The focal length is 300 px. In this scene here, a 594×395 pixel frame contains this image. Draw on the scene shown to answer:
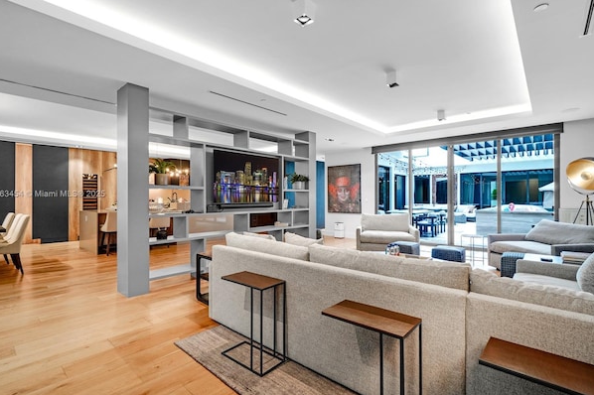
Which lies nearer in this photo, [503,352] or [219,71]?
[503,352]

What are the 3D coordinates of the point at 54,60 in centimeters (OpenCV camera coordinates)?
(-240, -136, 298)

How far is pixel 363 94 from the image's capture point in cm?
460

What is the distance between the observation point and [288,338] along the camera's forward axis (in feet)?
7.42

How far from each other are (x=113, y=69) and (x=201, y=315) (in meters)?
2.75

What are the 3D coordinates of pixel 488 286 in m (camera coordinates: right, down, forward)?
(0.98, 0.46, 1.57)

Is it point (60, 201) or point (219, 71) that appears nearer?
point (219, 71)

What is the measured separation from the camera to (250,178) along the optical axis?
5.39m

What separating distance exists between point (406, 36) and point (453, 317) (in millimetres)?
2577

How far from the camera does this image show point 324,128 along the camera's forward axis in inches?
235

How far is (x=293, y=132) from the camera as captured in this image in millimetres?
6384

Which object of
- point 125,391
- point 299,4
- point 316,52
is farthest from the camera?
point 316,52

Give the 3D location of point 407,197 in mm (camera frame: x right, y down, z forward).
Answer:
(2906, -17, 7986)

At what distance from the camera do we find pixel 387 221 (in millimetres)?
6301

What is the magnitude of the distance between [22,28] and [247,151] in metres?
3.17

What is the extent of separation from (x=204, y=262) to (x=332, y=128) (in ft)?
11.2

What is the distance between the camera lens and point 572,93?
4.09m

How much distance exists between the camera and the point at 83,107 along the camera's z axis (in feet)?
14.9

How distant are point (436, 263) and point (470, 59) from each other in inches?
110

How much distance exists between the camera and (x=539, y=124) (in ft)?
19.5

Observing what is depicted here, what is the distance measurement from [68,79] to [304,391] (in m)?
4.02

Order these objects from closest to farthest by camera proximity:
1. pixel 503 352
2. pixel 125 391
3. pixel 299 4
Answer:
pixel 503 352 < pixel 125 391 < pixel 299 4

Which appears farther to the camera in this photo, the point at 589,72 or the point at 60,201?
the point at 60,201
